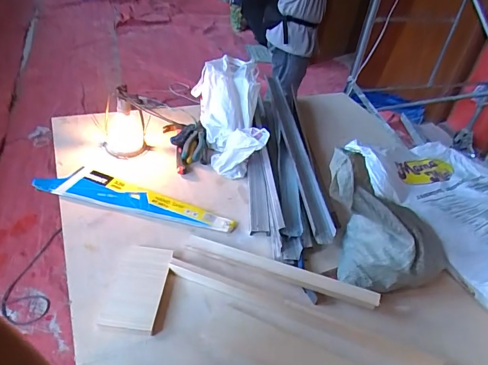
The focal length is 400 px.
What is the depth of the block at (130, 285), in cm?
86.4
